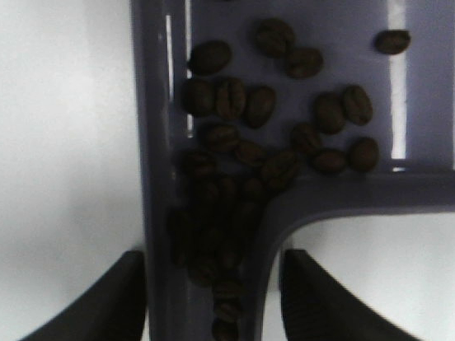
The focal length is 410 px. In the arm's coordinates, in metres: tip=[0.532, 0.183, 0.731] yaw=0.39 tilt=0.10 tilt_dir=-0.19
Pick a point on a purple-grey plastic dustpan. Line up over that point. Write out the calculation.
Purple-grey plastic dustpan: pixel (445, 92)
Spot straight below the gripper: (212, 280)
Gap right in the image ≈ 0.062 m
Gap up in the image ≈ 0.054 m
Image right, in the arm's axes = (cos(yaw), sin(yaw)) = (cos(0.39), sin(0.39)) = (0.925, 0.380)
Image up, in the arm's axes = (-sin(yaw), cos(yaw)) = (-0.380, 0.925)
Move = gap right * image right + gap up * image up = 0.062 * (0.925, 0.380) + 0.054 * (-0.380, 0.925) = (0.037, 0.074) m
Goal = tip + move = (0.532, 0.183) + (0.037, 0.074) = (0.569, 0.257) m
Distance to move = sqrt(0.037^2 + 0.074^2) = 0.083 m
Lined up to begin with (within 0.02 m)? 0.083 >= 0.02, so no
